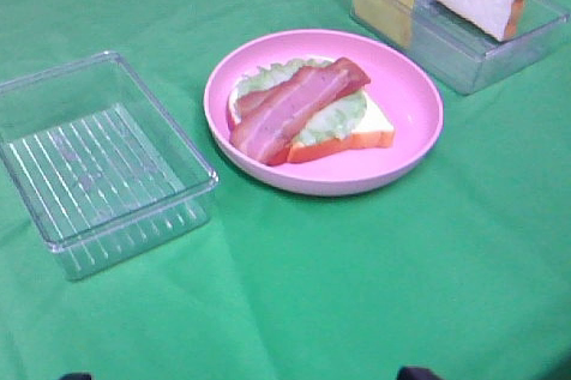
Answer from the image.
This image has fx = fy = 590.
* **breadth of the sandwich at (x=305, y=109):** 130 mm
* **the plate distance from lens:** 562 mm
* **lens-to-sandwich at (x=305, y=109) distance:** 515 mm
